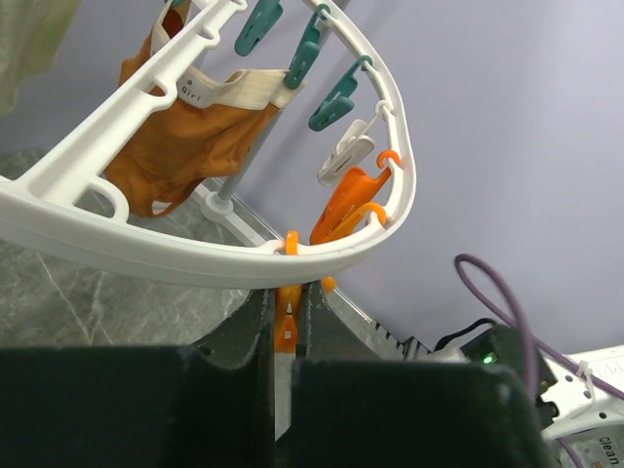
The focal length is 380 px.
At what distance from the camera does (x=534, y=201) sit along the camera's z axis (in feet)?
2.060

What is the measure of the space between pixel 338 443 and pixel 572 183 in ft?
2.321

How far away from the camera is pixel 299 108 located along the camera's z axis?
0.729 m

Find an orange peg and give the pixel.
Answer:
[285, 318]

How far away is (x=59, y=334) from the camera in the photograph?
43.6 cm

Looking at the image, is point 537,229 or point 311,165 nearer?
point 537,229

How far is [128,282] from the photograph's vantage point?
530mm

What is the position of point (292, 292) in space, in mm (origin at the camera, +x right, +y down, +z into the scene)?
(-6, 18, 122)

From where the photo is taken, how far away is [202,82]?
311 millimetres

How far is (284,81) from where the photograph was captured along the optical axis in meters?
0.340

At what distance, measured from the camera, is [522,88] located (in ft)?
1.887

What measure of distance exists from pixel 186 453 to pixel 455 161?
0.688 metres

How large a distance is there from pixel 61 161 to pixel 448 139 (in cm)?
63.3

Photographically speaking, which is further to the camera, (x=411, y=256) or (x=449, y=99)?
(x=411, y=256)

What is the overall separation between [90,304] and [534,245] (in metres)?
0.693

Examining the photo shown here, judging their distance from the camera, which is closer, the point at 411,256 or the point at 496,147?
the point at 496,147

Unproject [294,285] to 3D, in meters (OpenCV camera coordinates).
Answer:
(-0.005, 0.016, 0.125)

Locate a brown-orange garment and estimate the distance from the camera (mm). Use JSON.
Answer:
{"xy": [185, 145], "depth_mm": 360}

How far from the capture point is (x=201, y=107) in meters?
0.332
